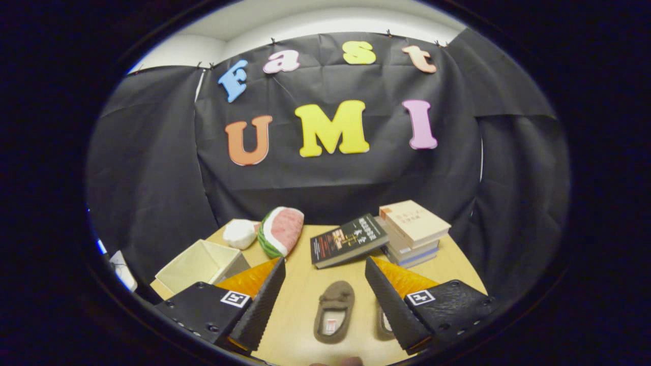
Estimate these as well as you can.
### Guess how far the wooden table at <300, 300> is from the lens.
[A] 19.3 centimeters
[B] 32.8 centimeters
[B]

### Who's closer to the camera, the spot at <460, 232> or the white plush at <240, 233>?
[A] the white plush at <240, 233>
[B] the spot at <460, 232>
[A]

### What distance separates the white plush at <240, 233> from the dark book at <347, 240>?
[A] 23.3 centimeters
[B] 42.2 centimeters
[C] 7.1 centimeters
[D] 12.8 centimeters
[B]

